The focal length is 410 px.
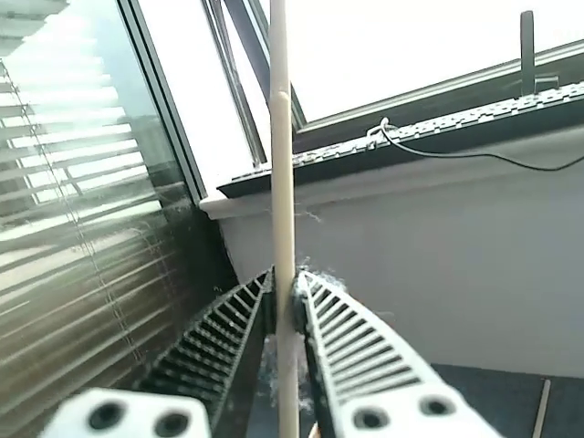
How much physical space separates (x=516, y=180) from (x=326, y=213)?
214 millimetres

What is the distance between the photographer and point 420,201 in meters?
0.472

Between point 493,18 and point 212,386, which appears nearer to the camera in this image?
point 212,386

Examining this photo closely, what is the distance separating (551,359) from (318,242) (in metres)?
0.295

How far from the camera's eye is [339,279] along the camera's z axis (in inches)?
21.74

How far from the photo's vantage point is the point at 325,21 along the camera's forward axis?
1.947ft

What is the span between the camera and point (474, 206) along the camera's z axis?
44.7cm

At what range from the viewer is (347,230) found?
525 mm

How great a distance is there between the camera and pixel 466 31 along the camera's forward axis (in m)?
0.521

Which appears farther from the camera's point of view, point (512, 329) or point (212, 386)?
point (512, 329)

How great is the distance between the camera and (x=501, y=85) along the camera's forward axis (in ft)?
1.600

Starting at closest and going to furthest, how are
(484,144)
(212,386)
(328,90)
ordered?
(212,386)
(484,144)
(328,90)

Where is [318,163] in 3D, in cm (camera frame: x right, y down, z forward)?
(4.3, -6.3, 51.1)

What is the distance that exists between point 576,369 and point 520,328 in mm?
70

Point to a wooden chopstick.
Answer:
(283, 164)

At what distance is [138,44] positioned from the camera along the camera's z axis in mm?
635

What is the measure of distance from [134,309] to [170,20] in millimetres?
443

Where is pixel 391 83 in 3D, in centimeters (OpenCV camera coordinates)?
(15.1, -18.3, 58.0)
